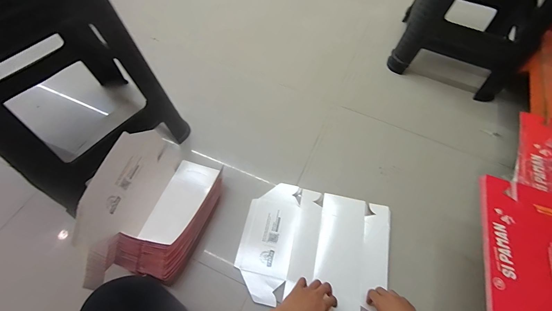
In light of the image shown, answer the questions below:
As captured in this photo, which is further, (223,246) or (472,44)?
(472,44)

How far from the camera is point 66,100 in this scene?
2.827 feet

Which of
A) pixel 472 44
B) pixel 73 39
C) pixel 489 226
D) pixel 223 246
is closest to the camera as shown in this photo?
pixel 489 226

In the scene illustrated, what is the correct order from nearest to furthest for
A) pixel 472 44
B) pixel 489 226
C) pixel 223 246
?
1. pixel 489 226
2. pixel 223 246
3. pixel 472 44

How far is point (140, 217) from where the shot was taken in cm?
64.0

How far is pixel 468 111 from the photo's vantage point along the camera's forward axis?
36.61 inches

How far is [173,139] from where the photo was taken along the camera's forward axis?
762 millimetres

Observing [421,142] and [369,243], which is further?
[421,142]

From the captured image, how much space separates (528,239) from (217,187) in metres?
0.619

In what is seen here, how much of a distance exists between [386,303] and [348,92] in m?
0.654

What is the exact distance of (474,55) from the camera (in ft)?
2.813

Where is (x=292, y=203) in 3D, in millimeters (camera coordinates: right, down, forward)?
(42, 125, 710)

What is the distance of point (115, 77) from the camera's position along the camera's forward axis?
36.57 inches

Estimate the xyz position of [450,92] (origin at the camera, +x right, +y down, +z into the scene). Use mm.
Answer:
(622, -226, 983)

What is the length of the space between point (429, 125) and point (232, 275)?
767mm

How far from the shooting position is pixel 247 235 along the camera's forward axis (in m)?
0.669

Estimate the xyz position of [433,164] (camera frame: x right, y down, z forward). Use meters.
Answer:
(0.429, 0.023, 0.750)

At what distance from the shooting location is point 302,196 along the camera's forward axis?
721mm

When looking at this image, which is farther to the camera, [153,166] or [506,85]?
[506,85]

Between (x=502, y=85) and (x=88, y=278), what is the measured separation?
1.211 metres

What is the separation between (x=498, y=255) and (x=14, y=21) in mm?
860

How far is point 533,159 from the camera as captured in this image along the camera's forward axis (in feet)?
1.906

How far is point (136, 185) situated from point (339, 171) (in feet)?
1.732
